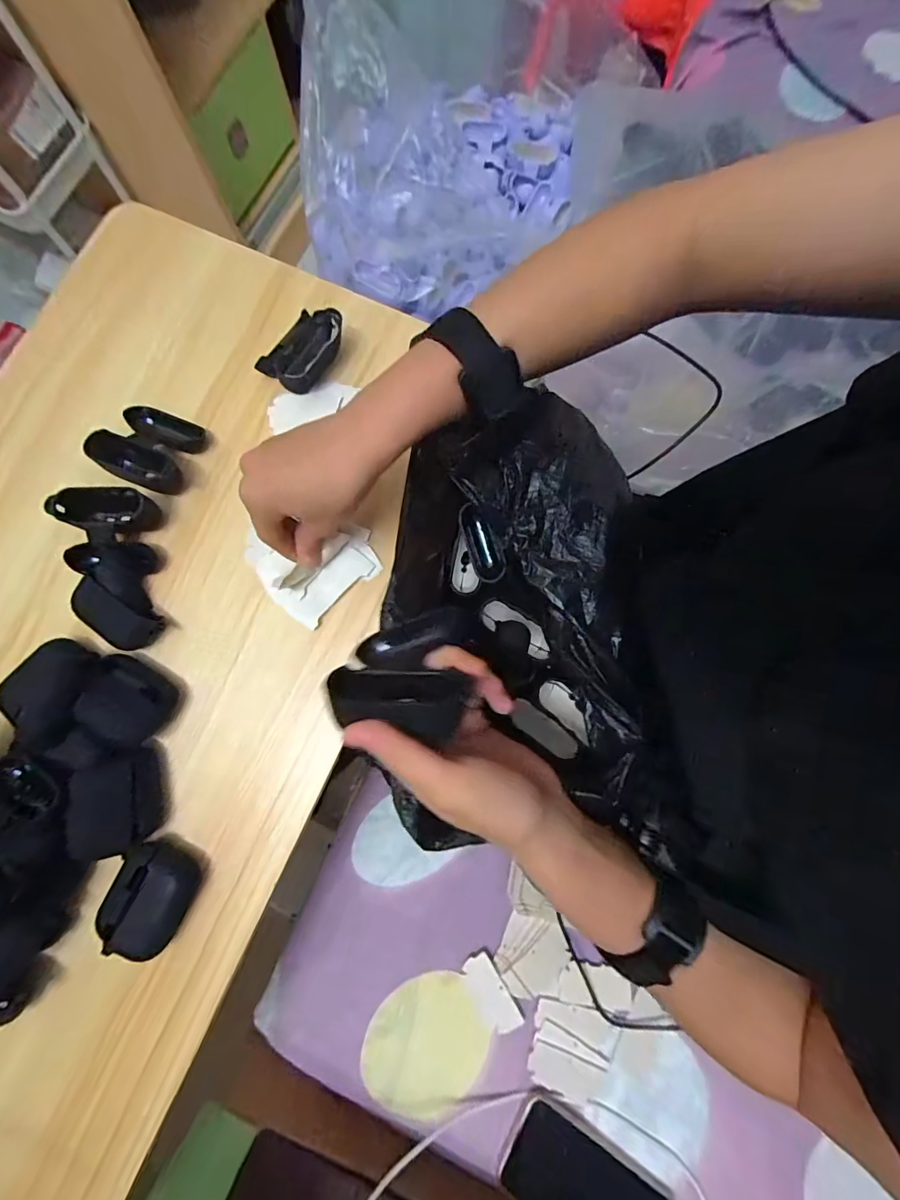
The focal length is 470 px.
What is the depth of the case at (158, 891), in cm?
31.1
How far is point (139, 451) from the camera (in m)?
0.352
